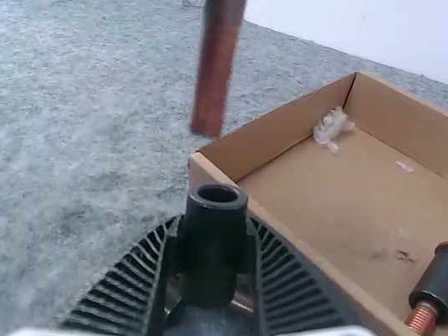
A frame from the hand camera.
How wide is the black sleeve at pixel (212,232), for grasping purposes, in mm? Approximately 21 millimeters
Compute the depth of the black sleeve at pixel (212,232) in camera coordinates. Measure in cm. Approximately 11.2 centimeters
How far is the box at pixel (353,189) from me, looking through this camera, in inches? Approximately 8.9 inches
